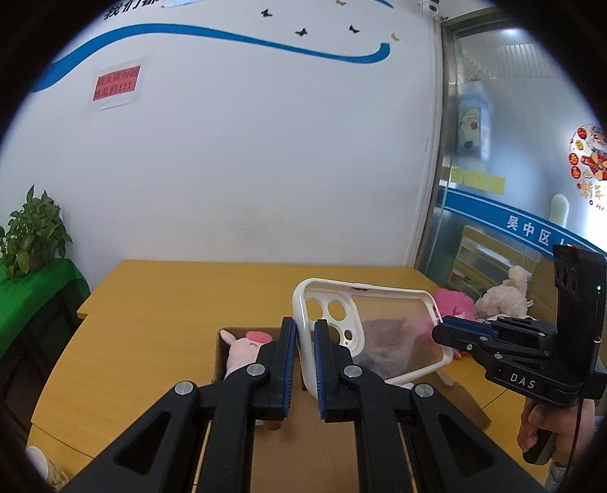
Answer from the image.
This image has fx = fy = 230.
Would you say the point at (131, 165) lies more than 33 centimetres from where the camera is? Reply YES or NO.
YES
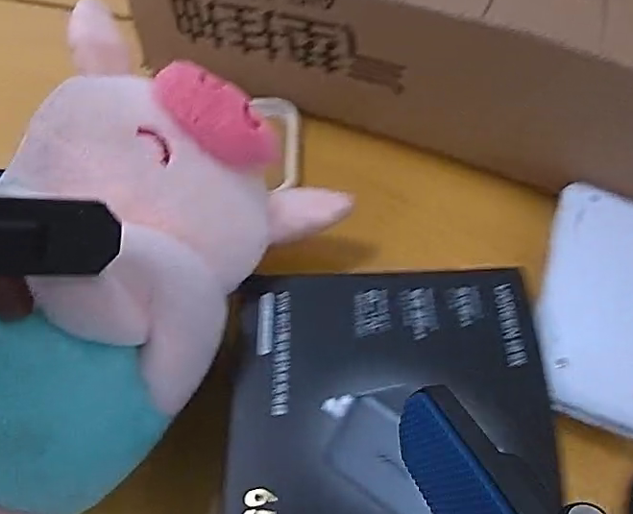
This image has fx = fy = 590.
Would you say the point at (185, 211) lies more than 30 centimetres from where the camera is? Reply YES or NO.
NO
